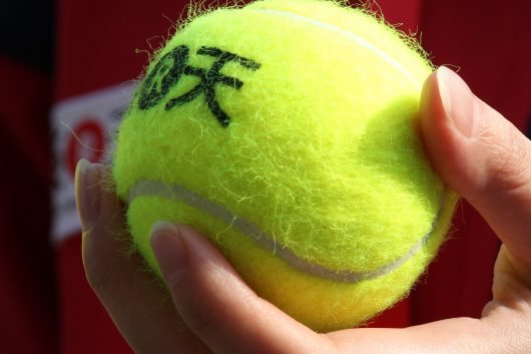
How far away from the viewer does the yellow tennis ball at (x=291, y=154) sit in centimeters? -> 22.4 centimetres
Please determine how far apart point (x=224, y=211) and the yellow tennis ball at (x=291, y=154) are. [centimeters] -> 1.7 centimetres
Depth of point (x=511, y=87) from the viewer in centimeters? -> 31.6 centimetres
What's the distance to point (x=333, y=112) from the camera position in centimeters? -> 22.5 centimetres
If I'm looking through this camera, how far away is point (x=224, y=211) in centimeters? -> 22.4 centimetres
